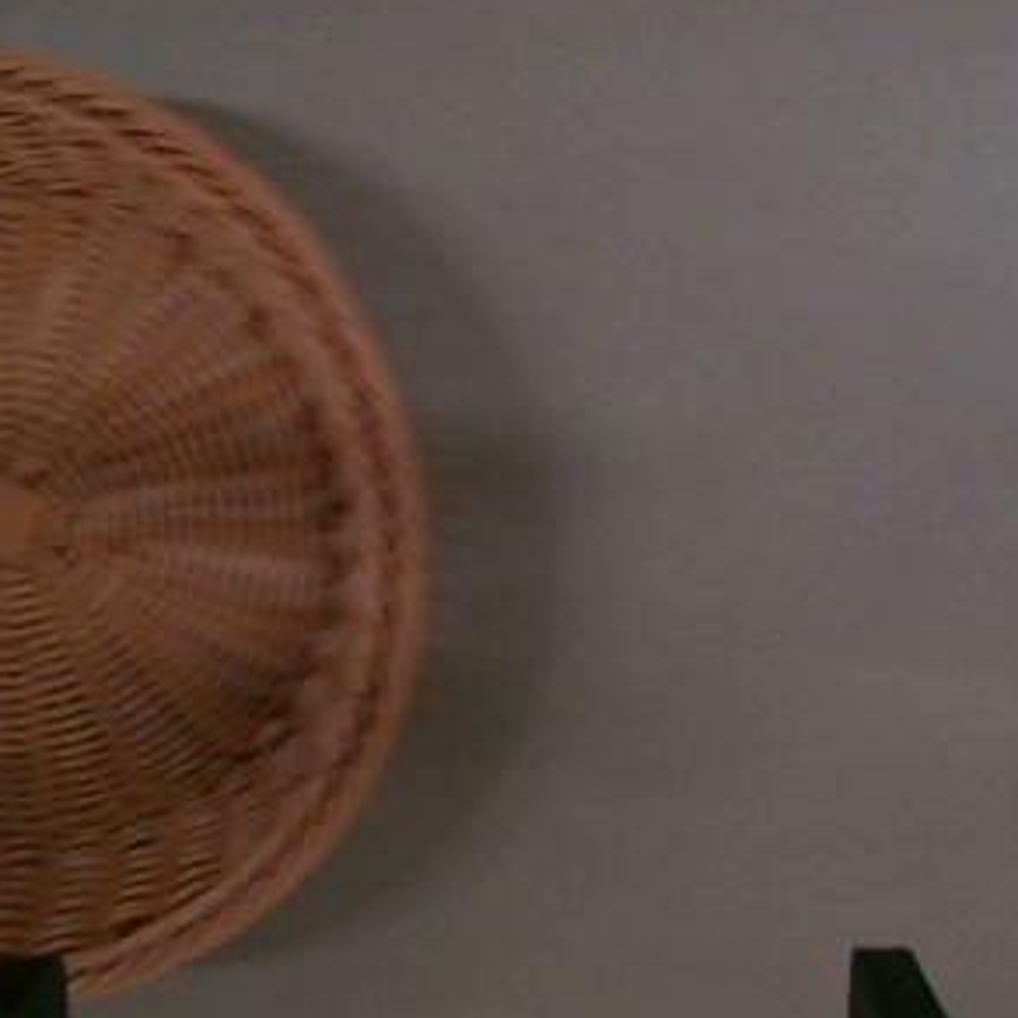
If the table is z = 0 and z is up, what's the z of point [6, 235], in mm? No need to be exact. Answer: It's 18 mm up.
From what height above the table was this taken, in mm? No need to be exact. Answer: It's 442 mm up.
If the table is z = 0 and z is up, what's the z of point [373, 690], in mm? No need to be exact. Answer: It's 49 mm up.
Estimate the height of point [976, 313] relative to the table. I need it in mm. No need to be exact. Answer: It's 0 mm up.
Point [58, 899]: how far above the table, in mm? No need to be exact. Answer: It's 36 mm up.
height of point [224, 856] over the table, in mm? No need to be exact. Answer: Its height is 41 mm.
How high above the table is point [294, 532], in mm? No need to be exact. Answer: It's 16 mm up.
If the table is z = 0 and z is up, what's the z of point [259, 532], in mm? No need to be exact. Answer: Its height is 16 mm.
